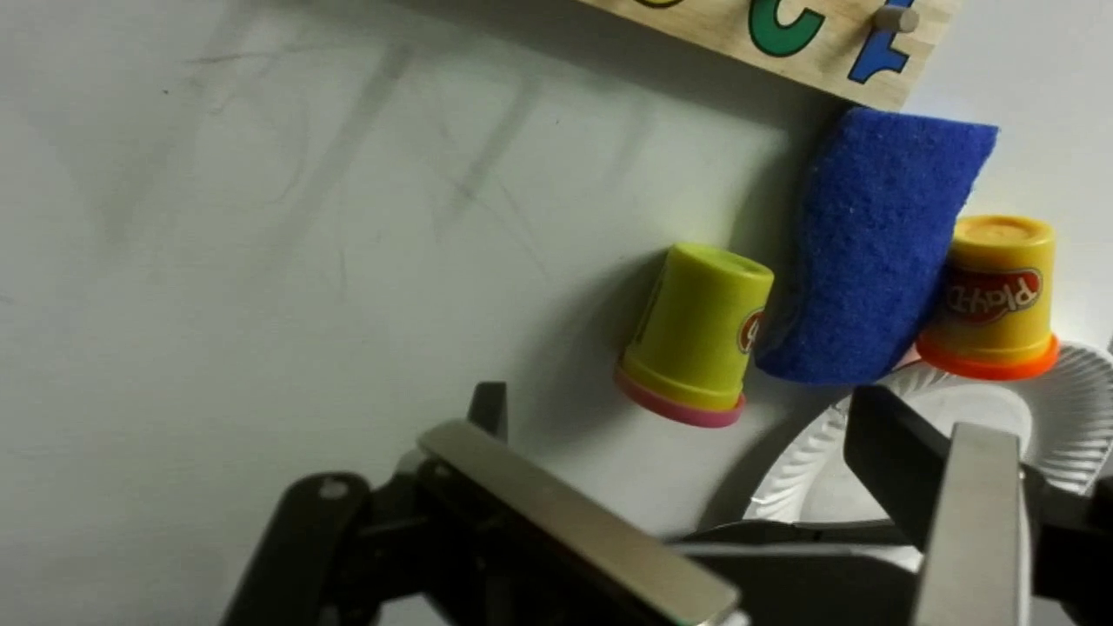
Comparing the paper plate with the pink lid at (677, 409), the object at greater depth is the paper plate.
Measured from the camera, the orange lid at (997, 362) is 249 millimetres away.
The distance from the paper plate at (799, 460) to the orange lid at (997, 362) is 100 millimetres.
